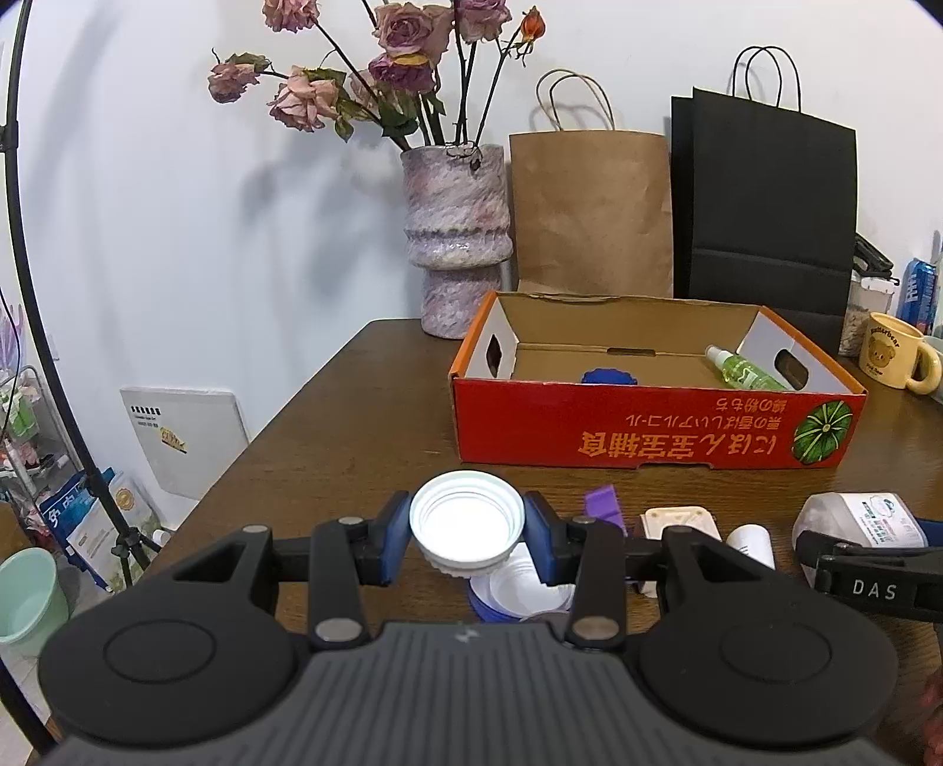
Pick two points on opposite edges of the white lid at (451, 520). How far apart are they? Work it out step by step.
Physical span ≈ 3.6 cm
Edge pixels: (410, 513), (521, 534)
Apparent span = √((521 - 410)² + (534 - 513)²) = 113 px
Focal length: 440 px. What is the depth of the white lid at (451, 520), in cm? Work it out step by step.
Depth = focal length · physical span / apparent span = 440 · 3.6 / 113 = 14.0 cm
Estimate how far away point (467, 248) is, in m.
0.49
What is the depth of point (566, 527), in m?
0.11
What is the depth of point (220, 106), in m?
0.54
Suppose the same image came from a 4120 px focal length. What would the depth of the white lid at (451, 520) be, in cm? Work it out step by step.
Depth = focal length · physical span / apparent span = 4120 · 3.6 / 113 = 131.3 cm
